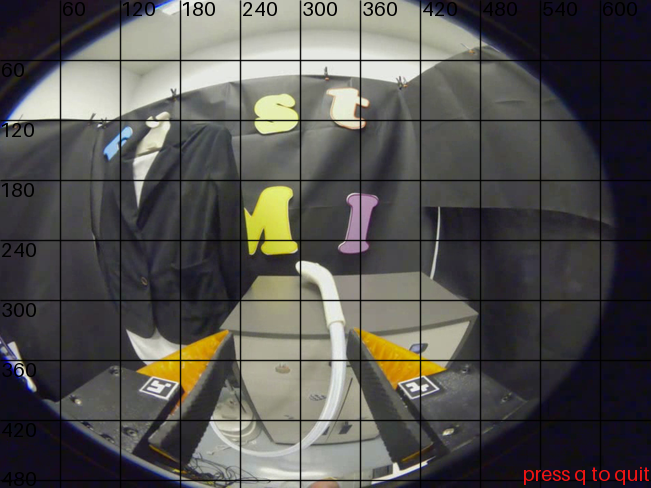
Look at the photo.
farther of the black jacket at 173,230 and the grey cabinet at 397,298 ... The grey cabinet
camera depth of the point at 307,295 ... 52.8 cm
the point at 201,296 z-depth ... 41.3 cm
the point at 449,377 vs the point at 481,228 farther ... The point at 481,228
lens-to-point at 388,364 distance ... 9.8 cm
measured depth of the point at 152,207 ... 38.5 cm
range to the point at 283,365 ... 38.4 cm
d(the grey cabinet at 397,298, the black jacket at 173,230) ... 54.4 cm
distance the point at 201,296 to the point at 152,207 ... 26.5 cm
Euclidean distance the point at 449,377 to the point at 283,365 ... 40.7 cm
